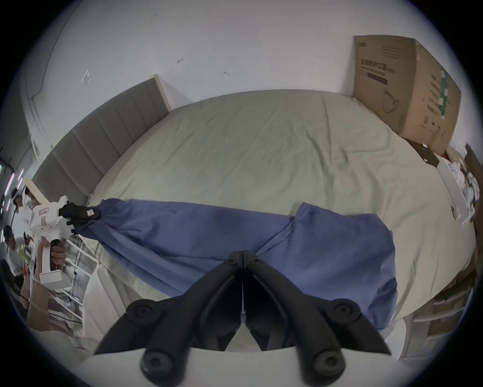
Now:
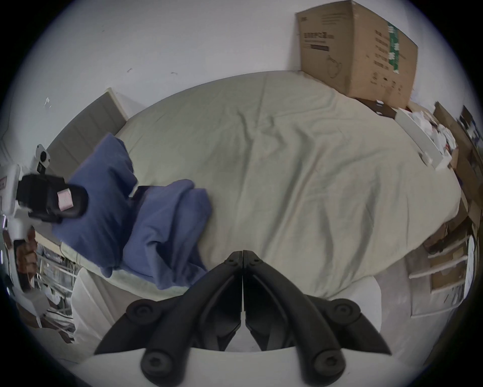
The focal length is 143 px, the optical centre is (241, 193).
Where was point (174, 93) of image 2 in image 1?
[224, 94]
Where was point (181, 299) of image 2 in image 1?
on the gripper
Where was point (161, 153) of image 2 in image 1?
[221, 161]
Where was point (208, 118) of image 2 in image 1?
[275, 134]
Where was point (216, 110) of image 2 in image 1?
[282, 127]
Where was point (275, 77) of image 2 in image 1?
[332, 100]
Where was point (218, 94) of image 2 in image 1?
[278, 107]
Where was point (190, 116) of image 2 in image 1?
[252, 126]
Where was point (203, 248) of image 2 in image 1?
hidden
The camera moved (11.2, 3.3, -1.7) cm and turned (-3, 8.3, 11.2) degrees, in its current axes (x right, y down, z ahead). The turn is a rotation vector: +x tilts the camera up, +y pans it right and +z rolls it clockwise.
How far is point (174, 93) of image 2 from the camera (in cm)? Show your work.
Same point in image 1: (224, 94)
Lens distortion: too large to triangulate
Depth ≈ 84.7 cm
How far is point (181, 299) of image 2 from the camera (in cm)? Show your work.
Same point in image 1: it moves with the camera, so can't triangulate
Depth ≈ 4.8 cm
